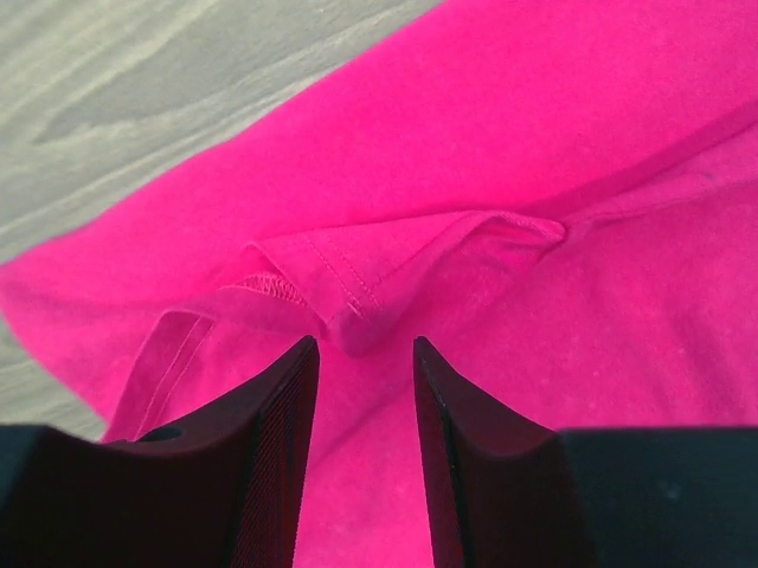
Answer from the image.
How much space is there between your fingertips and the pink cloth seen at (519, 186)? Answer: 8.4 centimetres
